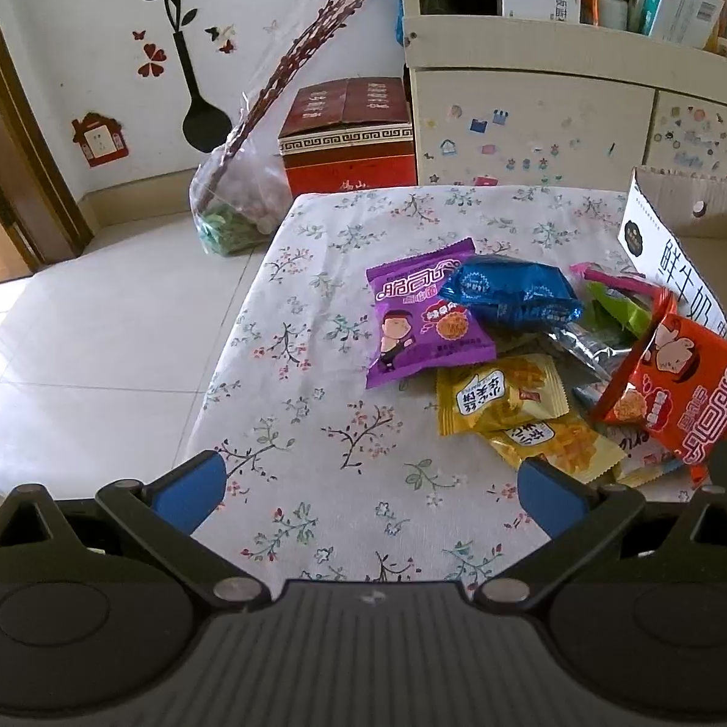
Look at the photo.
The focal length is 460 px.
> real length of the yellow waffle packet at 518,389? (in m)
I make the yellow waffle packet at 518,389 about 0.085 m.
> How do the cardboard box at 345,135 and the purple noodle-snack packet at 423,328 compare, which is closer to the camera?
The purple noodle-snack packet is closer.
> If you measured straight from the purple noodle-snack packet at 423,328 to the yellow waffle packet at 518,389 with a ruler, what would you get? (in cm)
roughly 7.9 cm
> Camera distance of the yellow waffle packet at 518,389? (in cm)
That's 27.8 cm.
